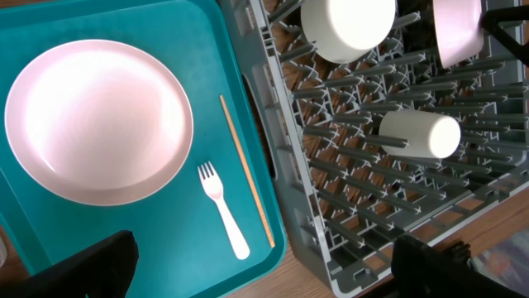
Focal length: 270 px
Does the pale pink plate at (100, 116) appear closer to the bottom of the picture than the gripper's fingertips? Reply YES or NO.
NO.
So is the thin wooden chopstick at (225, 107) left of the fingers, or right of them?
Left, no doubt.
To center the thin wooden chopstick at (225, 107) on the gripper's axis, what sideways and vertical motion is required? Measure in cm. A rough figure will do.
Shift 5 centimetres to the left and 4 centimetres down.
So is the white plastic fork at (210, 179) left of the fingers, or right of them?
Left, no doubt.
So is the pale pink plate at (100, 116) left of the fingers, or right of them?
Left, no doubt.
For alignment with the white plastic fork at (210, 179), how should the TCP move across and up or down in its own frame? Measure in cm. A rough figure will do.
Aligning the claw with the white plastic fork at (210, 179) in the end effector's frame takes 7 centimetres to the left and 12 centimetres down.
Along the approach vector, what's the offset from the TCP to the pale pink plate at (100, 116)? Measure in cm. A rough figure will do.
23 centimetres or so.
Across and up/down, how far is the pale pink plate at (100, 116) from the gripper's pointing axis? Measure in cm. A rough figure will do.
The alignment correction needed for the pale pink plate at (100, 116) in the end effector's frame is 19 centimetres to the left and 3 centimetres down.
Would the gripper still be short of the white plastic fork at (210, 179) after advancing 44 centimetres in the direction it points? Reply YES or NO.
NO
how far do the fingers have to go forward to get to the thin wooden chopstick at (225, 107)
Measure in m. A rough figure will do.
0.28 metres from the fingertips.
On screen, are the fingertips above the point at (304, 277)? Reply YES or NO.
YES.
